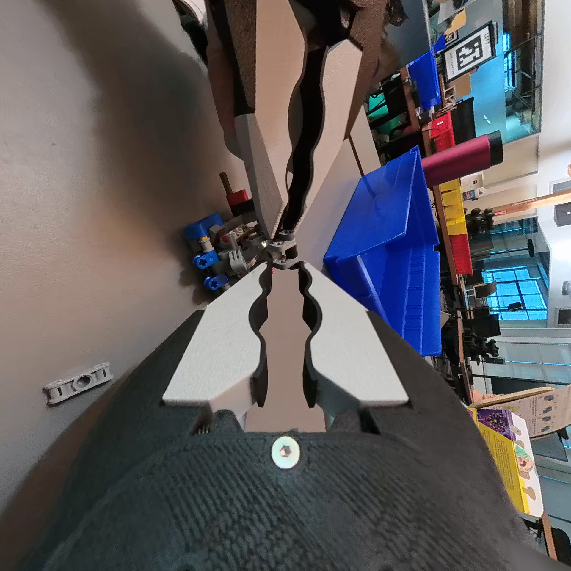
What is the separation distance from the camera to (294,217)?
0.144 m

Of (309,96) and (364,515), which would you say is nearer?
(364,515)

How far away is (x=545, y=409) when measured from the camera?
28.40 inches

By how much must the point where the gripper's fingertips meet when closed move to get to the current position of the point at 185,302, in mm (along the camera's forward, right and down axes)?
(7, -67, 25)

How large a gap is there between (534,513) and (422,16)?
602 millimetres

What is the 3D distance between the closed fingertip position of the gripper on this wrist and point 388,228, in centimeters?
17.1

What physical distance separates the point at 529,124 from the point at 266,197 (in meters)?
7.761

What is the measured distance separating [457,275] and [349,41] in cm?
225.8

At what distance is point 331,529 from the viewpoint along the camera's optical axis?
0.040m

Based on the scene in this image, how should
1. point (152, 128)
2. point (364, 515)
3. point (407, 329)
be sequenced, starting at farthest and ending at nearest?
point (407, 329), point (152, 128), point (364, 515)

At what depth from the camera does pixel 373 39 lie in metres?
0.125

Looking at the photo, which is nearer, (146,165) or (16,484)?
(16,484)

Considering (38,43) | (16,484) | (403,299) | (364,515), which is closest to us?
(364,515)

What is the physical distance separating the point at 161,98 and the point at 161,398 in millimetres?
192

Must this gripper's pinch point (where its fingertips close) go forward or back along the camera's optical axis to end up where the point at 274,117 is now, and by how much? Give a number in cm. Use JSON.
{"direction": "back", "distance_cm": 4.3}

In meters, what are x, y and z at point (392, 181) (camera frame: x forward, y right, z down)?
(0.367, 0.163, -0.160)

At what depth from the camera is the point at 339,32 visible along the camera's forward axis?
11.5cm

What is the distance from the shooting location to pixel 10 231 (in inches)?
4.00

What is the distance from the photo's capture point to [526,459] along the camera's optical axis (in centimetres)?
34.8

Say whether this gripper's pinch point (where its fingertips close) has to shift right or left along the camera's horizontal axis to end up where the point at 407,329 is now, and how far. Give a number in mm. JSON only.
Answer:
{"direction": "right", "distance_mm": 200}

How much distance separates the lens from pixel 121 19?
14.7cm

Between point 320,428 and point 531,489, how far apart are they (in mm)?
323

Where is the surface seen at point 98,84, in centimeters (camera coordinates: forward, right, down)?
(13.3, -10.4, -11.2)

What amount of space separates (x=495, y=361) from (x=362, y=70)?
589.7 cm

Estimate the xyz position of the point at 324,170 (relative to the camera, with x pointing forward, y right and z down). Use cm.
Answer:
(13.9, 2.3, -6.7)

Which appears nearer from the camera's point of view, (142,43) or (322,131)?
(322,131)

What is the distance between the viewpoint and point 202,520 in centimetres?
4.1
